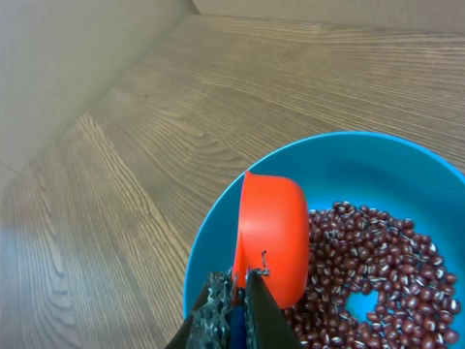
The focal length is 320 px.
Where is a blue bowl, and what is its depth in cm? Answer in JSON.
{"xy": [363, 168], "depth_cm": 21.1}
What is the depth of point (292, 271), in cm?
12.4
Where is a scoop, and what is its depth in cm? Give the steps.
Position in the image: (272, 222)
Opposite edges: (238, 237), (308, 245)
Apparent span = √((308 - 238)² + (245 - 237)²) = 70 px
True span ≈ 2.9 cm
Distance = focal length × true span / apparent span = 320 × 2.9 / 70 = 13.3 cm
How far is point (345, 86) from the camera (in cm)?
38.4
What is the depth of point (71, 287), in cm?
41.7
